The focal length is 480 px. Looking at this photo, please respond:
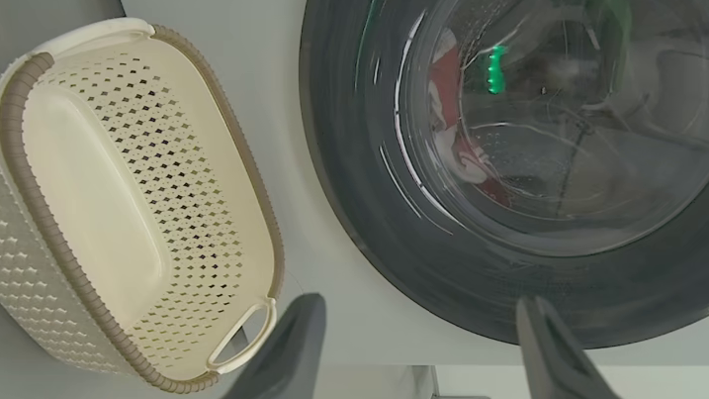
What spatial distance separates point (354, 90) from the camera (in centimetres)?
47.5

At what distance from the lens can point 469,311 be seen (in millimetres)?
485

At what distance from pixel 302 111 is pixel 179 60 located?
11.7 centimetres

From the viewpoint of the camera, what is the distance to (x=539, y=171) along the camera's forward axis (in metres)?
0.52

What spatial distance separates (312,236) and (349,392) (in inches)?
23.33

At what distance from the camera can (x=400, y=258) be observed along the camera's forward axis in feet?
1.63

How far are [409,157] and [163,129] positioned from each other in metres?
0.26

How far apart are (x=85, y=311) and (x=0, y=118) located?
13.8cm

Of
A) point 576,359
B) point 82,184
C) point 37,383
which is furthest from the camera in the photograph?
point 82,184

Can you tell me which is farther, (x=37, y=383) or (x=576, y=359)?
(x=37, y=383)

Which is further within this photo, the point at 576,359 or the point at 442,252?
the point at 442,252

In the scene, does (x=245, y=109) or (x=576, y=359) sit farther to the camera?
(x=245, y=109)

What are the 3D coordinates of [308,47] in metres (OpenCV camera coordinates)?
(-0.040, -0.136, 0.471)

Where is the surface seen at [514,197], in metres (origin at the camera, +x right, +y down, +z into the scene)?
(0.179, -0.003, 0.528)

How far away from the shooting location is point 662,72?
1.403 feet

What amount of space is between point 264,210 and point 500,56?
0.30 metres

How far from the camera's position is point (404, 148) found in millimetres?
506

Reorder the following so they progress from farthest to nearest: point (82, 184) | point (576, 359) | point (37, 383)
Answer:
point (82, 184), point (37, 383), point (576, 359)

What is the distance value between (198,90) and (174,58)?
0.04 metres

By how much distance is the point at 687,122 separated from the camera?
419 millimetres

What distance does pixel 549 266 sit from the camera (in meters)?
0.47

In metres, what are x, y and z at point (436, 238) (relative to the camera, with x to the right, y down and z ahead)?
(0.085, 0.040, 0.495)

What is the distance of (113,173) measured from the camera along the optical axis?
564 millimetres
